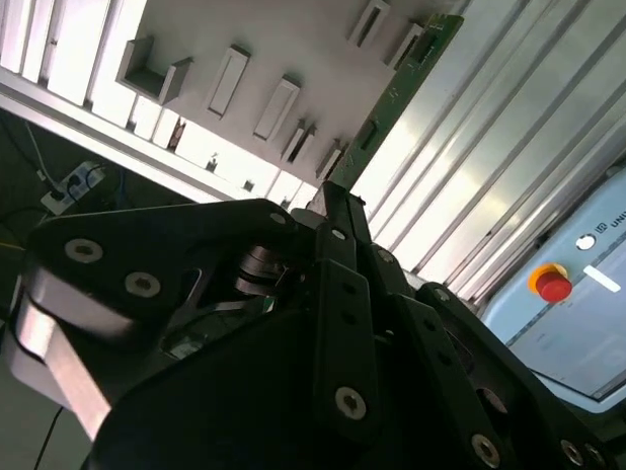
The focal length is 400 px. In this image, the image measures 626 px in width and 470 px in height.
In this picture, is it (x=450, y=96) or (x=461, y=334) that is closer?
(x=461, y=334)

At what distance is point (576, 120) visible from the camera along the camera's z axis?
35.1 cm

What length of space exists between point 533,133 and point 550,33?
0.081 m

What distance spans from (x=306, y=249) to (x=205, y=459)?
0.238ft

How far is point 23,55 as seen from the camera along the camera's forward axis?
334 millimetres

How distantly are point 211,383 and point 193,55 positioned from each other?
0.321 metres

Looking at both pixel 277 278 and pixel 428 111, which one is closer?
pixel 277 278

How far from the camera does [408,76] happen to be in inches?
6.71

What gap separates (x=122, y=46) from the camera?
0.329 metres

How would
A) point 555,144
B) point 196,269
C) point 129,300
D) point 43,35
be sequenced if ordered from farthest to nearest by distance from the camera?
point 555,144
point 43,35
point 196,269
point 129,300

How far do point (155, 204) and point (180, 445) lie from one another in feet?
4.413

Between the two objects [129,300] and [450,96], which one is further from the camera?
[450,96]

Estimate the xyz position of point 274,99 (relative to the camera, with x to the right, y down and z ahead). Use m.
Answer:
(-0.032, -0.112, 0.332)

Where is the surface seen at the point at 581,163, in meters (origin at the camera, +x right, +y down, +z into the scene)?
(0.251, -0.067, 0.371)

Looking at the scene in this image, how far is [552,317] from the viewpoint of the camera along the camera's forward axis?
42.4 centimetres

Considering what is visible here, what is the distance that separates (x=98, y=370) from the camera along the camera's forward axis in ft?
0.221

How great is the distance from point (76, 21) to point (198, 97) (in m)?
0.111

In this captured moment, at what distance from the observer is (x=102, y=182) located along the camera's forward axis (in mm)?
1266

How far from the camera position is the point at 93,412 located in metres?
0.067

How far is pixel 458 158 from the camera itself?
0.372m

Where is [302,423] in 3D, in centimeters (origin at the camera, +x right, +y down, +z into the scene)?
(-0.2, 3.1, 6.6)

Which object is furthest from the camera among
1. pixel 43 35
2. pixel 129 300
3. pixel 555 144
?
pixel 555 144

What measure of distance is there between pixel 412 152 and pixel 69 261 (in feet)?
1.113
